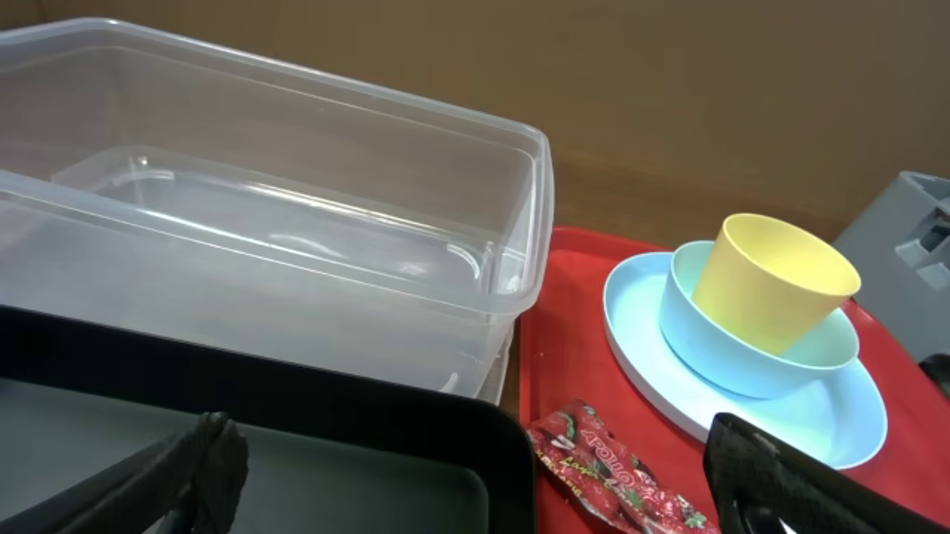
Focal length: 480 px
Rotate the picture 90 degrees clockwise: which edge, bottom or top, is the bowl seen at [760, 376] now closer to?
Answer: Bottom.
Imagine wiping the image blank with a sideways stroke beginning at the right border. Does the bowl seen at [760, 376] vanish ahead of the centre point?
Answer: Yes.
